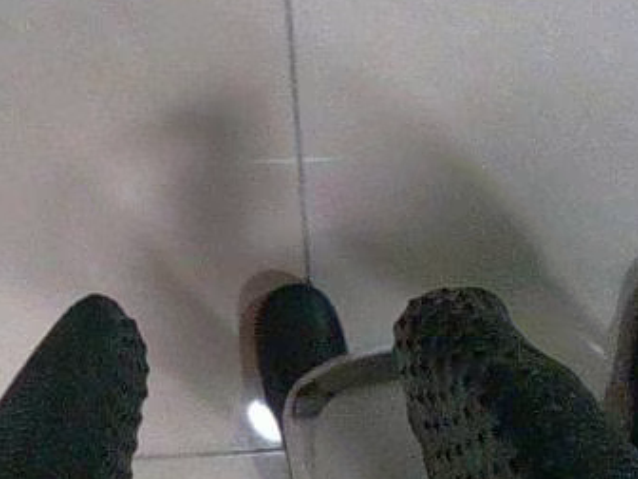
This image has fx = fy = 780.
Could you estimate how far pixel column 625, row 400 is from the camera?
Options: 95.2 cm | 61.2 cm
61.2 cm

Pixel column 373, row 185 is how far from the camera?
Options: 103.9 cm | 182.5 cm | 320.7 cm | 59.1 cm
59.1 cm

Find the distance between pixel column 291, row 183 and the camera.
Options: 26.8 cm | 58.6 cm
58.6 cm

